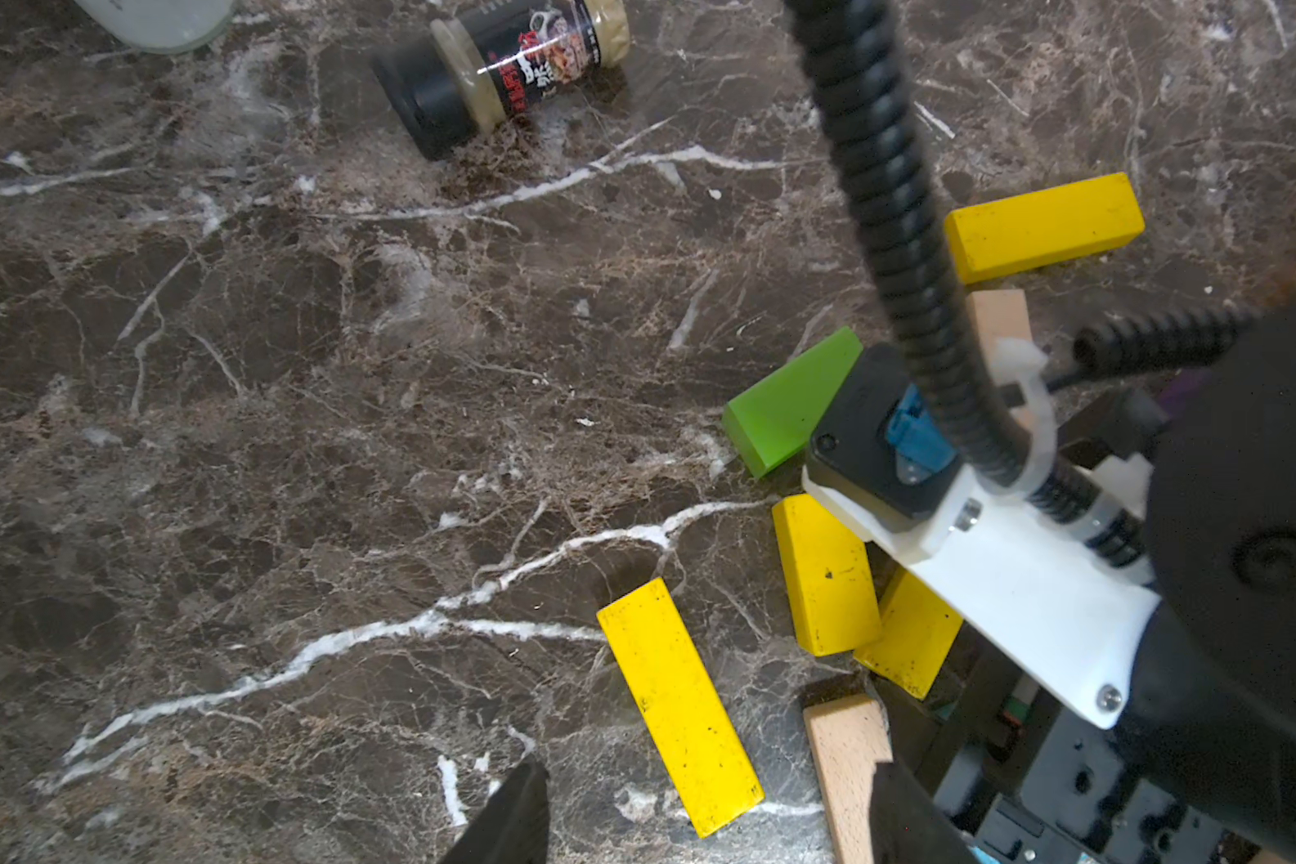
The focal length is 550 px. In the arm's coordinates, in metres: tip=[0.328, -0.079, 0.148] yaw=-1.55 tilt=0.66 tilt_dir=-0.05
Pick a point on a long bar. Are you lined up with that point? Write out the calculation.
Long bar: pixel (676, 705)
Where the gripper would land if it went straight down: (691, 681)
Gap right in the picture ≈ -0.006 m
Gap up in the picture ≈ -0.009 m
Picture right, in the arm's axes = (cos(yaw), sin(yaw)) = (cos(-1.55), sin(-1.55)) = (0.021, -1.000)
Picture up, in the arm's axes = (-sin(yaw), cos(yaw)) = (1.000, 0.021)
Move = gap right · picture right + gap up · picture up = -0.006 · (0.021, -1.000) + (-0.009) · (1.000, 0.021) = (-0.009, 0.006) m
Target = tip + move = (0.328, -0.079) + (-0.009, 0.006) = (0.319, -0.073) m
Distance to move = √((-0.009)² + 0.006²) = 0.011 m
Lined up (within 0.02 m)? 0.011 < 0.02, so yes
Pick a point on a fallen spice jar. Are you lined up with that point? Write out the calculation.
Fallen spice jar: pixel (508, 69)
Where the gripper would land if it went straight down: (691, 681)
Gap right in the picture ≈ -0.078 m
Gap up in the picture ≈ 0.236 m
Picture right, in the arm's axes = (cos(yaw), sin(yaw)) = (cos(-1.55), sin(-1.55)) = (0.021, -1.000)
Picture up, in the arm's axes = (-sin(yaw), cos(yaw)) = (1.000, 0.021)
Move = gap right · picture right + gap up · picture up = -0.078 · (0.021, -1.000) + 0.236 · (1.000, 0.021) = (0.234, 0.083) m
Target = tip + move = (0.328, -0.079) + (0.234, 0.083) = (0.562, 0.004) m
Distance to move = √(0.234² + 0.083²) = 0.248 m
Lined up (within 0.02 m)? 0.248 ≥ 0.02, so no
